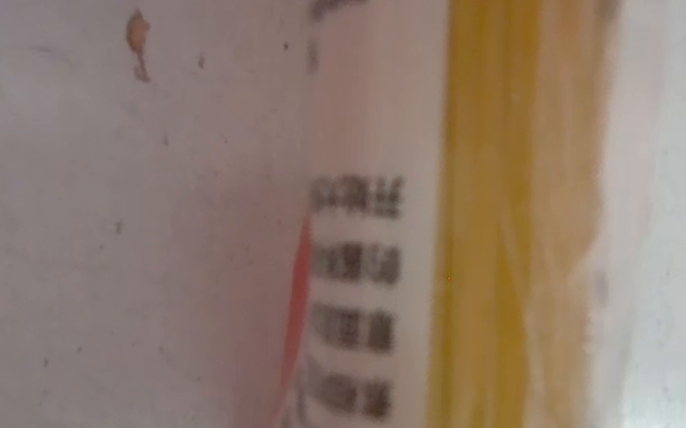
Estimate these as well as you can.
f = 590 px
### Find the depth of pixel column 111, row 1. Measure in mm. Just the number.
110

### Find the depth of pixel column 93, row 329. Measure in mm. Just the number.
112

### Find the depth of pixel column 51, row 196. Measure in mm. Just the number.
111

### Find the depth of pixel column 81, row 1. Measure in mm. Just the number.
110

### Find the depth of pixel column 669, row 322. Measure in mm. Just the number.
112

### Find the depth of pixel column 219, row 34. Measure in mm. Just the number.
110

